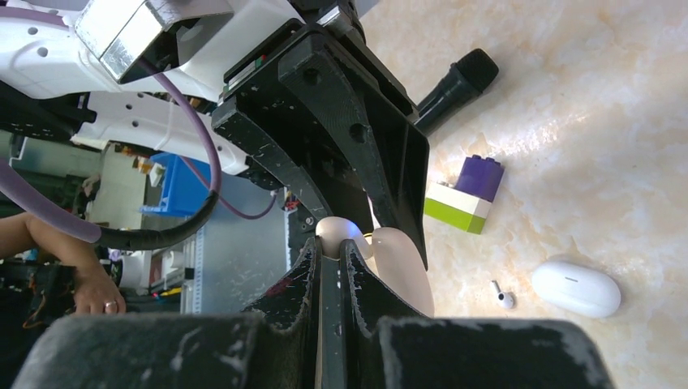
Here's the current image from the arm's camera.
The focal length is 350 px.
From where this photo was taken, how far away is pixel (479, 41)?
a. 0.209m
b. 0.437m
b. 0.437m
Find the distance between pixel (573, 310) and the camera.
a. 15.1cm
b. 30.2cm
b. 30.2cm
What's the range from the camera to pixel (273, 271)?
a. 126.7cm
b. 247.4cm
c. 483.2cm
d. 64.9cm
d. 64.9cm
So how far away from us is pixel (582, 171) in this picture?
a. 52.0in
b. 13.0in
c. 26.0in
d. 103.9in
b. 13.0in
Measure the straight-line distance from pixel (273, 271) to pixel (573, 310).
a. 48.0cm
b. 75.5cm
a. 48.0cm
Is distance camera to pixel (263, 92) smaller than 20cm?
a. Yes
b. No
a. Yes
